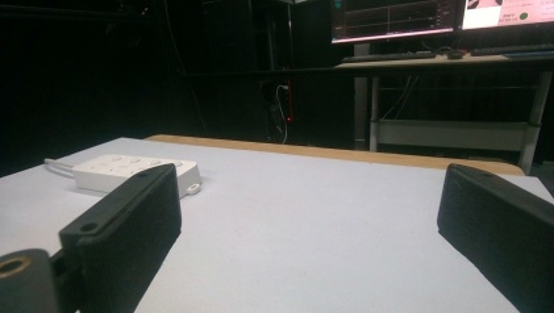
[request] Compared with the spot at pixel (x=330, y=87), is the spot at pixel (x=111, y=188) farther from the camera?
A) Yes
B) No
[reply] B)
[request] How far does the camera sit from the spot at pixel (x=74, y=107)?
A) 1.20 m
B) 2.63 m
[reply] A)
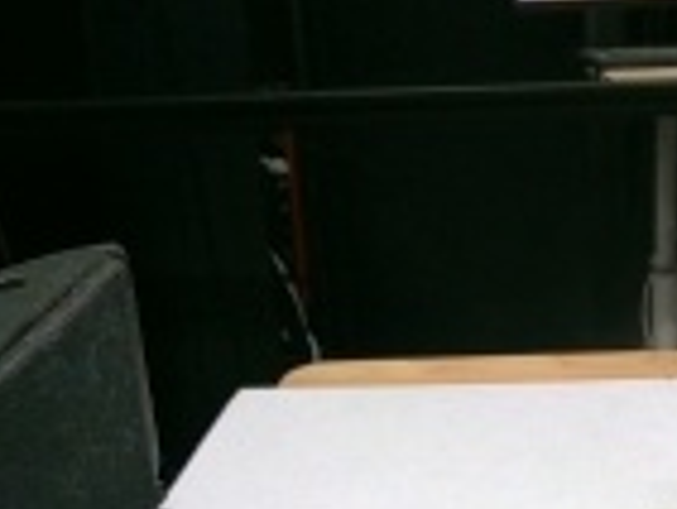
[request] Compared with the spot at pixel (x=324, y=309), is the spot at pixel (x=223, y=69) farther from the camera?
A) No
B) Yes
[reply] A)
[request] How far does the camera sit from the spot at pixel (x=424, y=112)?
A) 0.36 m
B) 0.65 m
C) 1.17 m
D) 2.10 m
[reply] C)
